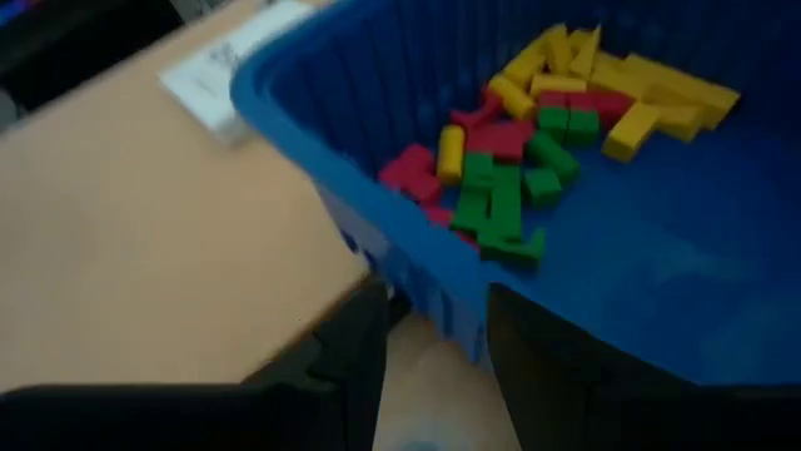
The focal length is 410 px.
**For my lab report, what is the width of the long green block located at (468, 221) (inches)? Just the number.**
1.3

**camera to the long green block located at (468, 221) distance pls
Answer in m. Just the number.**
0.404

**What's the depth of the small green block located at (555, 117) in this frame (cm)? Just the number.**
44.5

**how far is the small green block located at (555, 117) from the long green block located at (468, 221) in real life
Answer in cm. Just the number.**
15.9

